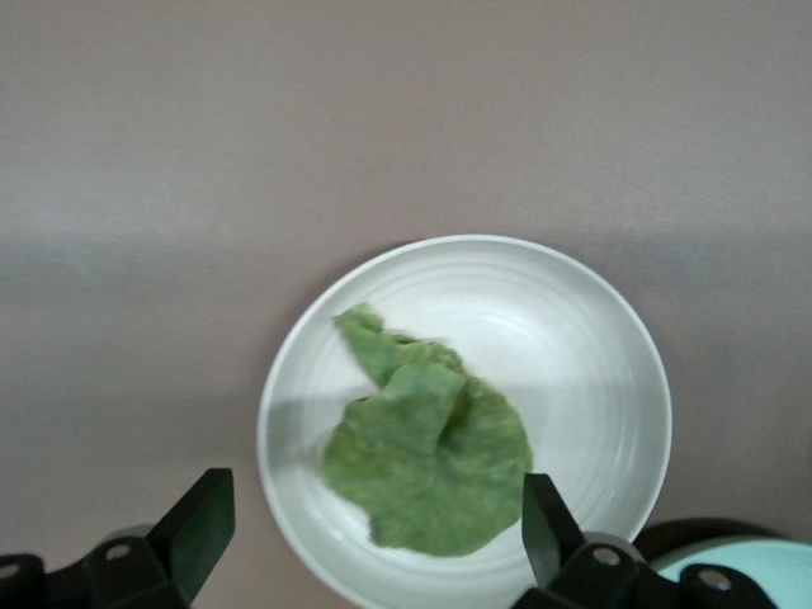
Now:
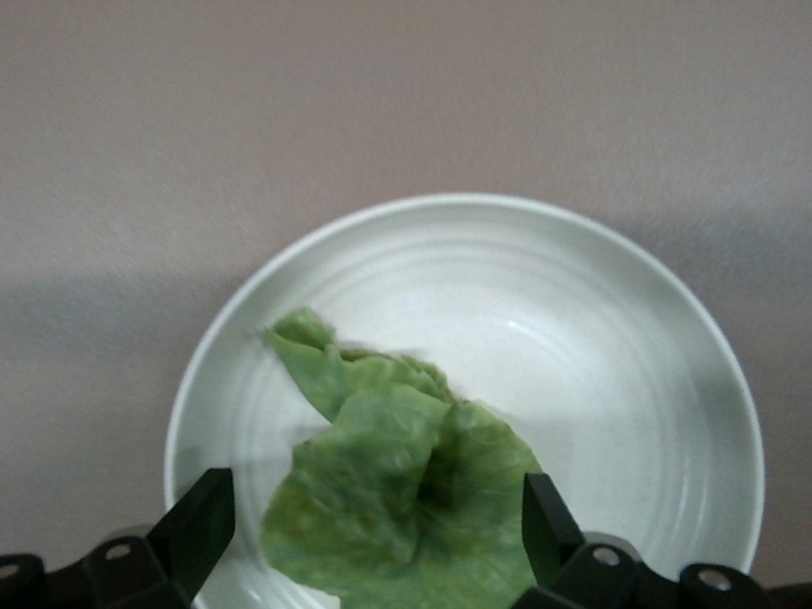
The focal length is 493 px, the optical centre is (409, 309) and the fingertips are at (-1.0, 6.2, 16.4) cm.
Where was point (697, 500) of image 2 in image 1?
[627, 456]
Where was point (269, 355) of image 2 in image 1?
[337, 335]
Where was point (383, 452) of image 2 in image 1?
[419, 409]
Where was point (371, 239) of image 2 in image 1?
[419, 258]
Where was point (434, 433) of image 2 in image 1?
[453, 399]
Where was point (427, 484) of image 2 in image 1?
[445, 434]
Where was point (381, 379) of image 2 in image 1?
[420, 358]
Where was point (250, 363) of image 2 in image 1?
[323, 339]
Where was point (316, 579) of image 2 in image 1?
[359, 497]
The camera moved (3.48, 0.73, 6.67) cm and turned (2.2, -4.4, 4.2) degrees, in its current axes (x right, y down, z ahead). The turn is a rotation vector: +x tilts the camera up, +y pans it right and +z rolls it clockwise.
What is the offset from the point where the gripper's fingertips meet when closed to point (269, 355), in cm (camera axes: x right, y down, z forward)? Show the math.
In image 1: (337, 335)
Lens distortion: small
With the camera's turn undone = (337, 335) rotated by (-2.2, 4.4, -4.2) degrees = (378, 358)
Disparity in x = 378 - 269 = 109 px
Pixels from centre = 378 - 409 = -31 px
Depth = (focal length * move right - pixels from centre * move ahead) / disparity = (493 * 3.48 - (-31) * 6.67) / 109 = (1715.64 - (-206.77)) / 109 = 1922.41 / 109 = 17.6 cm
Right of the camera = (x - centre x) * depth / focal length = (269 - 409) * 17.6 / 493 = -5.0 cm
Down from the camera = (y - centre y) * depth / focal length = (355 - 309) * 17.6 / 493 = 1.6 cm
Offset = (right, down, depth) - fingertips = (-5.0, 1.6, 17.6) - (-1.0, 6.2, 16.4) = (-4.0, -4.6, 1.2) cm
Would closing now pinch that exact spot? no
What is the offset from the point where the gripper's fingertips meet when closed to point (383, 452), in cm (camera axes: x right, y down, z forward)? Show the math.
In image 1: (419, 409)
Lens distortion: small
With the camera's turn undone = (419, 409) rotated by (-2.2, 4.4, -4.2) degrees = (465, 427)
Disparity in x = 465 - 383 = 82 px
Pixels from centre = 465 - 409 = 56 px
Depth = (focal length * move right - pixels from centre * move ahead) / disparity = (493 * 3.48 - 56 * 6.67) / 82 = (1715.64 - 373.52) / 82 = 1342.12 / 82 = 16.4 cm
Right of the camera = (x - centre x) * depth / focal length = (383 - 409) * 16.4 / 493 = -0.9 cm
Down from the camera = (y - centre y) * depth / focal length = (452 - 309) * 16.4 / 493 = 4.8 cm
Offset = (right, down, depth) - fingertips = (-0.9, 4.8, 16.4) - (-1.0, 6.2, 16.4) = (0.1, -1.4, 0.0) cm
Would closing now pinch that exact spot? maybe
